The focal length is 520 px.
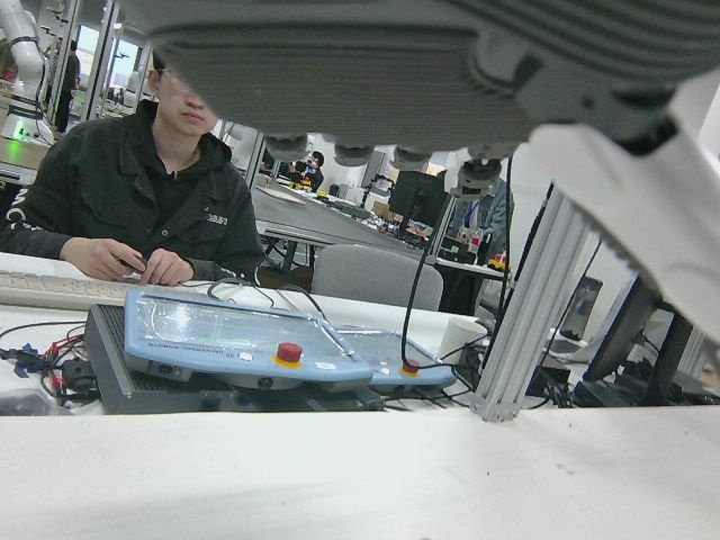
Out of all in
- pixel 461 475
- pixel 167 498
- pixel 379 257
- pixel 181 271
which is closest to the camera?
pixel 167 498

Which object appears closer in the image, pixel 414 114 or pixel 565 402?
pixel 414 114

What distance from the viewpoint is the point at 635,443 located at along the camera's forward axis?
0.761 metres

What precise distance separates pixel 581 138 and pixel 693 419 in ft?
3.684

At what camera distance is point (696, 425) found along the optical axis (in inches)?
37.37

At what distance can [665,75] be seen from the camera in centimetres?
7.1

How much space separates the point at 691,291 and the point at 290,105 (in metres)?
0.078

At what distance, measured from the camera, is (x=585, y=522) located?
50.7cm

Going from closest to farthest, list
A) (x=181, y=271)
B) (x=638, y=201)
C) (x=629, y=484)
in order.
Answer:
(x=638, y=201)
(x=629, y=484)
(x=181, y=271)

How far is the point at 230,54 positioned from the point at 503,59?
0.042 m

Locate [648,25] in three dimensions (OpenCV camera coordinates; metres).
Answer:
(0.036, -0.031, 0.066)

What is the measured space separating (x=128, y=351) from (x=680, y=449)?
31.56 inches

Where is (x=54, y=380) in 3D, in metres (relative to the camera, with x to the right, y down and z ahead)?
(-0.354, 0.130, 0.599)

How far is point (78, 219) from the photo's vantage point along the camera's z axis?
3.820ft

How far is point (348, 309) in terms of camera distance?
1.307 metres

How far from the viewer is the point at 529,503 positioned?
50.9 centimetres

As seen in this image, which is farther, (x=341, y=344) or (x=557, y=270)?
(x=341, y=344)

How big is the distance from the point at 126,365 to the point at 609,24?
0.583 metres

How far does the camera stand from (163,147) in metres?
1.239

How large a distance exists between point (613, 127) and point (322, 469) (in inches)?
17.03

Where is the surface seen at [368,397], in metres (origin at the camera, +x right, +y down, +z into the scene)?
(0.009, 0.170, 0.682)

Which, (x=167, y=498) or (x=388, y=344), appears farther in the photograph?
(x=388, y=344)

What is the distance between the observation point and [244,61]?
83 millimetres
